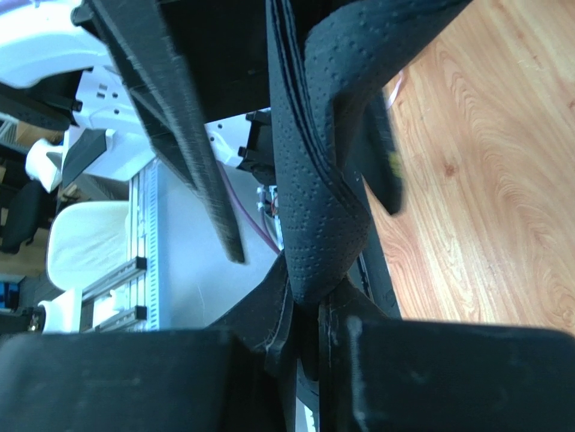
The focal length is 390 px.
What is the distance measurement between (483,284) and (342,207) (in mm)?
390

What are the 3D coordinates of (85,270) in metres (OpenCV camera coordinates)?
(-0.674, 0.184, 1.324)

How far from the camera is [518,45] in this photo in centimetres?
44.8

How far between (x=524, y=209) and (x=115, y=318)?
813mm

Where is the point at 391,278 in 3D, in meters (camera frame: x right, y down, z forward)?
(0.133, 0.079, 0.485)

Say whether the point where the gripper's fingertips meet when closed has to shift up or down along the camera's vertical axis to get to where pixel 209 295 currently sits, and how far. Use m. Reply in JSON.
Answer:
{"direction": "down", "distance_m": 0.130}

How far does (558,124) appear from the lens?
1.307ft

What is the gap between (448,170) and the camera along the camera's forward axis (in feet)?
1.539

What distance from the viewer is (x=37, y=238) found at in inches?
135.16

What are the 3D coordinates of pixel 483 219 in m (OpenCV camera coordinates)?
(0.223, 0.004, 0.428)

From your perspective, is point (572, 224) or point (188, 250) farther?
point (188, 250)

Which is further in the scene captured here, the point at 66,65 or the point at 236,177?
the point at 236,177

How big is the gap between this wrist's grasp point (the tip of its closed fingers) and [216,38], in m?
0.091

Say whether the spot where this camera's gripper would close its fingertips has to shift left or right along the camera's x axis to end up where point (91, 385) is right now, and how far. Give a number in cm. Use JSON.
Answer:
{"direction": "left", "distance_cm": 2.3}

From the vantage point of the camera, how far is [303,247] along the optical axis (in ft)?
0.308

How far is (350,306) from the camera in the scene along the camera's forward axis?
0.293 ft

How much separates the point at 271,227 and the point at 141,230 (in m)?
0.426

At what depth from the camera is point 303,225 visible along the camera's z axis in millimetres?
91

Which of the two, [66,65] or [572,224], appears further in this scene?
[572,224]

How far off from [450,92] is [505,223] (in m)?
0.190

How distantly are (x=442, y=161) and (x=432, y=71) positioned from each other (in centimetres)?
13.7

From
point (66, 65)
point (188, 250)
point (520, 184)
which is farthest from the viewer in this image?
point (188, 250)

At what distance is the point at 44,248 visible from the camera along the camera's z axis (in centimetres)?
350.5

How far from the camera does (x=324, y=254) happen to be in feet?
0.307

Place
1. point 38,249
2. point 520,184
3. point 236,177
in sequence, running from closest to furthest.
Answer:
point 520,184 < point 236,177 < point 38,249

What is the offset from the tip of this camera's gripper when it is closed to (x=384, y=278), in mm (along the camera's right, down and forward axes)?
(119, 64, 343)

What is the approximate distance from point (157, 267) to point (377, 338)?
33.90 inches
